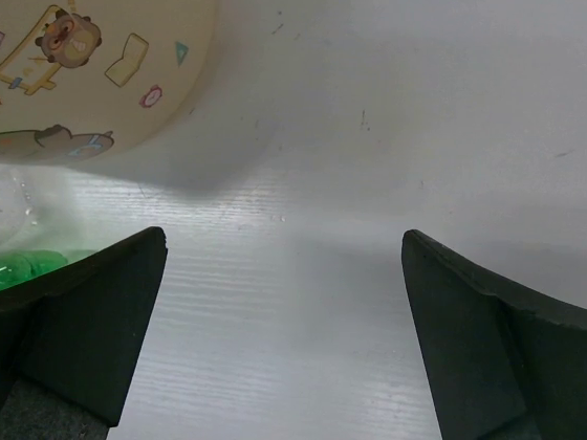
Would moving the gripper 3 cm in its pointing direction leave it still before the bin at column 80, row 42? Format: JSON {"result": true}
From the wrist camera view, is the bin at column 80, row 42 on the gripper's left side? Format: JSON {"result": true}
